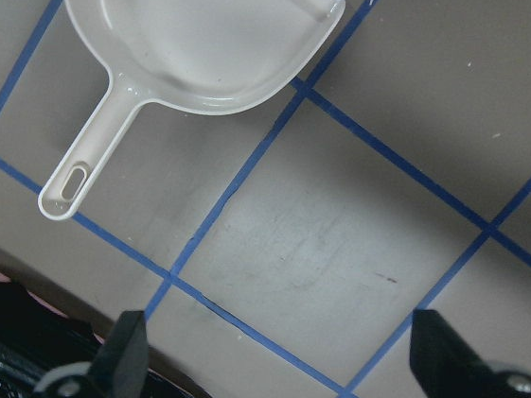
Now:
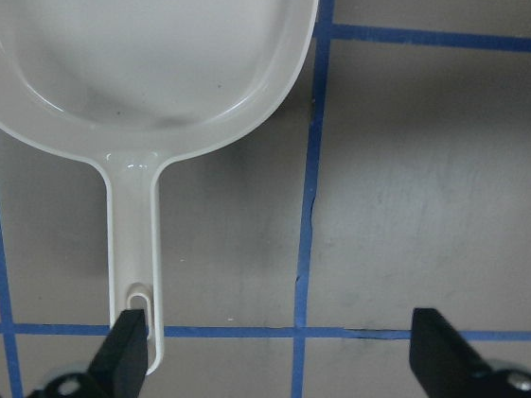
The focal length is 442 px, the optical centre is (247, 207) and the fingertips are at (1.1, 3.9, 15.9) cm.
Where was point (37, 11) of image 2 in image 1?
out of view
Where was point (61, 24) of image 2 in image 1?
out of view
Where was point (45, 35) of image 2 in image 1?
out of view
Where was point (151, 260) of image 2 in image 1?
[102, 155]
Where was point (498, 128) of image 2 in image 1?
[375, 220]
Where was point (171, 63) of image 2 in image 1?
[199, 46]
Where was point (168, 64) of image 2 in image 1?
[196, 45]
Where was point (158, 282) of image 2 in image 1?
[97, 171]
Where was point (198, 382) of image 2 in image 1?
[79, 269]
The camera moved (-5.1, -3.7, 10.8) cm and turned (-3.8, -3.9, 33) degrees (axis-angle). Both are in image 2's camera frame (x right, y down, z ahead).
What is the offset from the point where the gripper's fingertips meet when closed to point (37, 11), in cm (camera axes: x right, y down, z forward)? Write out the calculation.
Match in image 1: out of view, so can't triangulate
Depth by eye ≈ 28.7 cm
Right of the camera = (x − centre x) × depth ÷ focal length = (37 − 247) × 28.7 ÷ 442 = -13.6 cm
Down from the camera = (y − centre y) × depth ÷ focal length = (11 − 207) × 28.7 ÷ 442 = -12.7 cm
From the fingertips = (right, down, depth) − fingertips = (-13.6, -12.7, 28.7) − (1.1, 3.9, 15.9) = (-14.7, -16.6, 12.8) cm
If I closed now, would that point be between the fingertips? no
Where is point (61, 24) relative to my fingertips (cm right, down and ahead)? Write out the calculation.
Match in image 1: out of view, so can't triangulate
Depth by eye ≈ 29.0 cm
Right of the camera = (x − centre x) × depth ÷ focal length = (61 − 247) × 29.0 ÷ 442 = -12.2 cm
Down from the camera = (y − centre y) × depth ÷ focal length = (24 − 207) × 29.0 ÷ 442 = -12.0 cm
From the fingertips = (right, down, depth) − fingertips = (-12.2, -12.0, 29.0) − (1.1, 3.9, 15.9) = (-13.3, -15.9, 13.1) cm
If I closed now, would that point be between the fingertips? no
